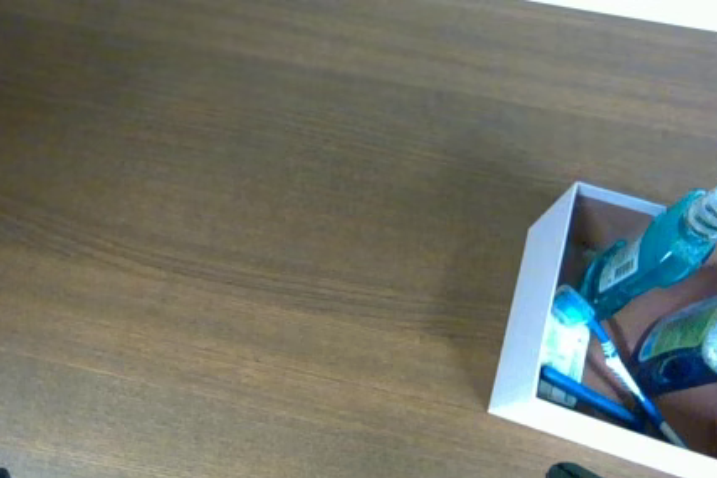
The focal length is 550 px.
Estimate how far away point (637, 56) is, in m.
0.60
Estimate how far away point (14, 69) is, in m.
0.60
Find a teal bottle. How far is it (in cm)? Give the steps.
Location: (645, 262)
Endpoints: (654, 216), (692, 272)
Span in the image = √((692 - 654)² + (272 - 216)²) = 68 px
Actual span ≈ 4.9 cm
Distance = focal length × actual span / span in the image = 550 × 4.9 / 68 = 39.6 cm
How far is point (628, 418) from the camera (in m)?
0.47
